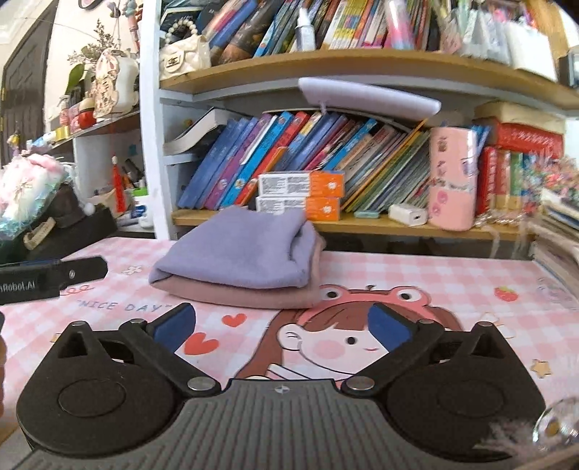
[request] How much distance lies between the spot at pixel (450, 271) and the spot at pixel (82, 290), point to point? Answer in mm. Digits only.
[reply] 543
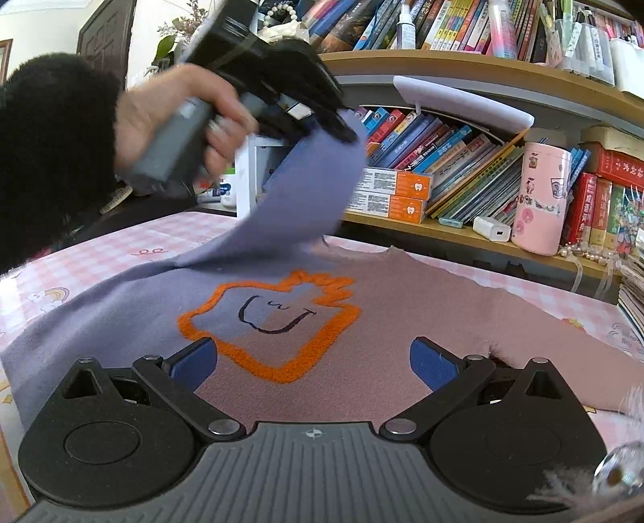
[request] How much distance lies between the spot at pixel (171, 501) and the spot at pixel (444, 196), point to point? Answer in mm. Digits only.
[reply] 521
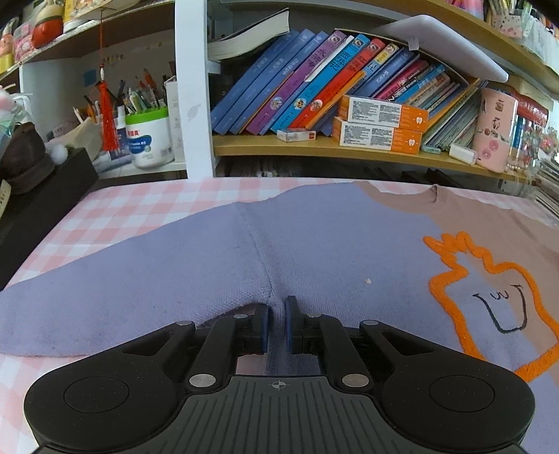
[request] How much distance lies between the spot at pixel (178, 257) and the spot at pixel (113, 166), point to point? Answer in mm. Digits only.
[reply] 359
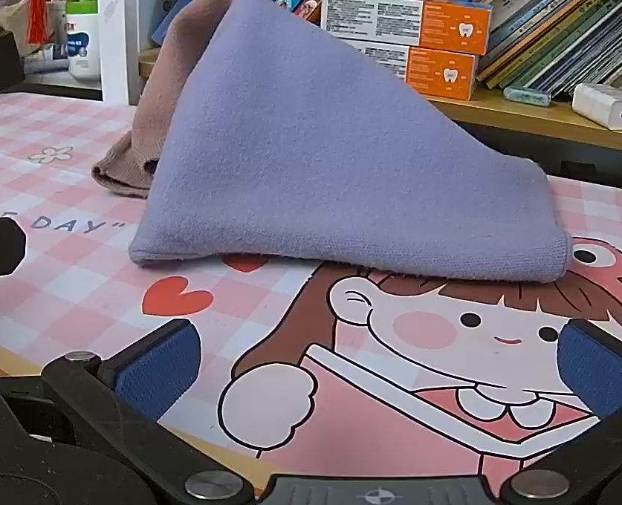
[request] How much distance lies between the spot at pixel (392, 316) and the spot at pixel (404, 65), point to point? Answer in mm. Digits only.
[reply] 274
